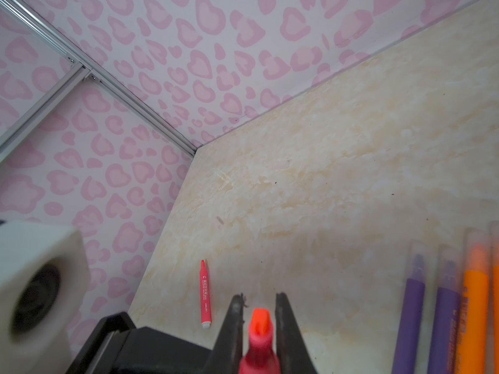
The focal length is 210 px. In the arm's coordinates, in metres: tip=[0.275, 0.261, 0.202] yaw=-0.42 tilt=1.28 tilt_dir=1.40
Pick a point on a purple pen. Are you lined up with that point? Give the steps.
Purple pen: at (443, 349)
Where the gripper would land if it went straight down: (379, 348)
Gap right in the image ≈ 0.052 m
Gap up in the image ≈ -0.005 m
Image right, in the arm's axes = (cos(yaw), sin(yaw)) = (cos(-0.42), sin(-0.42)) = (0.913, -0.408)
Image up, in the arm's axes = (-sin(yaw), cos(yaw)) = (0.408, 0.913)
Move = gap right · image right + gap up · image up = 0.052 · (0.913, -0.408) + (-0.005) · (0.408, 0.913) = (0.045, -0.026) m
Goal = tip + move = (0.275, 0.261) + (0.045, -0.026) = (0.320, 0.235) m
Length of the move = √(0.045² + (-0.026)²) = 0.052 m
Lined up (within 0.02 m)? 0.052 ≥ 0.02, so no
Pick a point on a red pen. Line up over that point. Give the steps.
Red pen: at (203, 275)
Where the gripper would land if it went straight down: (379, 348)
Gap right in the image ≈ -0.275 m
Gap up in the image ≈ 0.128 m
Image right, in the arm's axes = (cos(yaw), sin(yaw)) = (cos(-0.42), sin(-0.42)) = (0.913, -0.408)
Image up, in the arm's axes = (-sin(yaw), cos(yaw)) = (0.408, 0.913)
Move = gap right · image right + gap up · image up = -0.275 · (0.913, -0.408) + 0.128 · (0.408, 0.913) = (-0.199, 0.229) m
Goal = tip + move = (0.275, 0.261) + (-0.199, 0.229) = (0.076, 0.490) m
Length of the move = √((-0.199)² + 0.229²) = 0.303 m
Lined up to begin with (within 0.02 m)? 0.303 ≥ 0.02, so no
